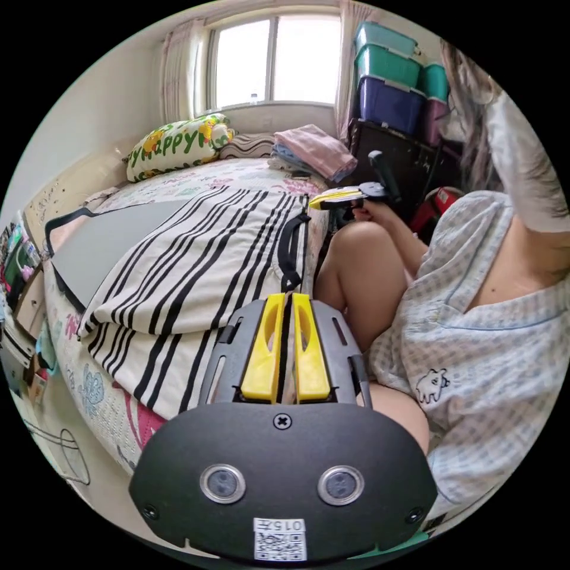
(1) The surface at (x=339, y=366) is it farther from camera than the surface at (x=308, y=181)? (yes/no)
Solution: No.
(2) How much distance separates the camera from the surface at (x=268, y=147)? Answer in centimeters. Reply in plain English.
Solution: The estimated depth of the surface at (x=268, y=147) from the camera is 105.8 cm.
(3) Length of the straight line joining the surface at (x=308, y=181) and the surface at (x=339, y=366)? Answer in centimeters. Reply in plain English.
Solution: The segment joining the surface at (x=308, y=181) and the surface at (x=339, y=366) has a length of 77.2 cm.
